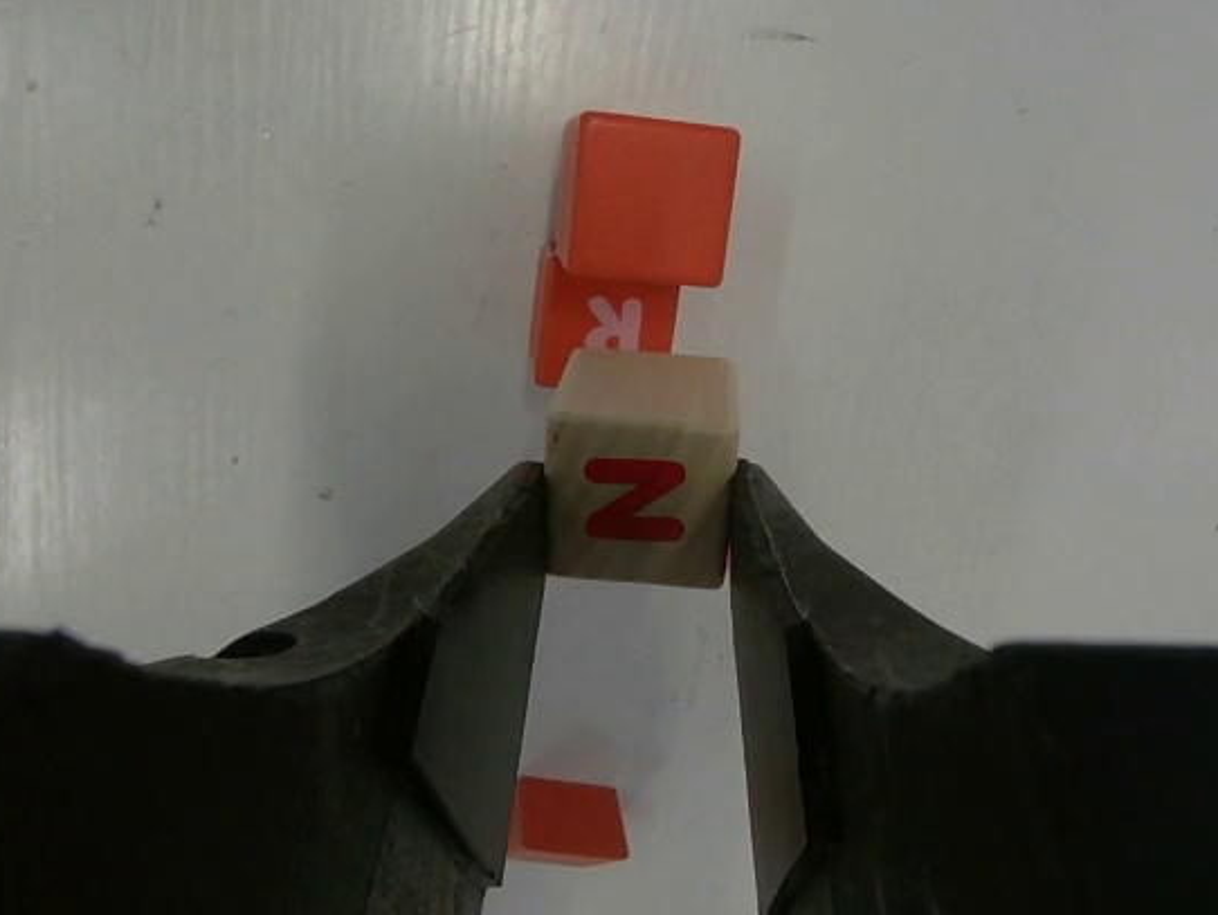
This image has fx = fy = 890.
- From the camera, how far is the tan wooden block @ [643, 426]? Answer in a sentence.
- I'd say 5.3 inches.
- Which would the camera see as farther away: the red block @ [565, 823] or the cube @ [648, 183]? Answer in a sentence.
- The red block is further.
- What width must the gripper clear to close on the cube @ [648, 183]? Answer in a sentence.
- It measures about 1.2 inches.
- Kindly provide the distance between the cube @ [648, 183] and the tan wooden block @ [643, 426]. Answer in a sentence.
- They're about 1.9 inches apart.
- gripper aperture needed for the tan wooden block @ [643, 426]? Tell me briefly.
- Probably around 1.1 inches.
